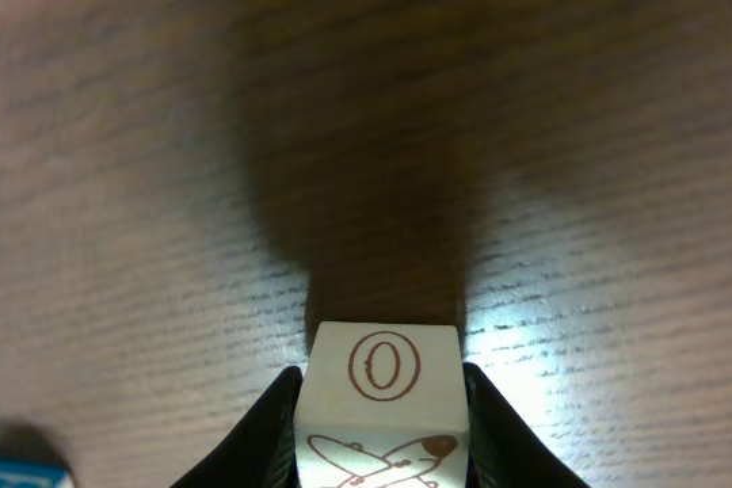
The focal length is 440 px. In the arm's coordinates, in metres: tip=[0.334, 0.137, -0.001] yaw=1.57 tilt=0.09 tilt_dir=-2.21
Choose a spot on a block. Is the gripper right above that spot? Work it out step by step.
Block: at (382, 407)
Going straight down, the gripper lands at: (373, 403)
Error right in the picture ≈ 0.003 m
Error up in the picture ≈ 0.011 m
Picture right, in the arm's axes = (cos(yaw), sin(yaw)) = (cos(1.57), sin(1.57)) = (0.001, 1.000)
Picture up, in the arm's axes = (-sin(yaw), cos(yaw)) = (-1.000, 0.001)
Move = error right · picture right + error up · picture up = 0.003 · (0.001, 1.000) + 0.011 · (-1.000, 0.001) = (-0.011, 0.003) m
Goal = tip + move = (0.334, 0.137) + (-0.011, 0.003) = (0.323, 0.140) m
Length of the move = √((-0.011)² + 0.003²) = 0.011 m
Lined up (within 0.02 m)? 0.011 < 0.02, so yes
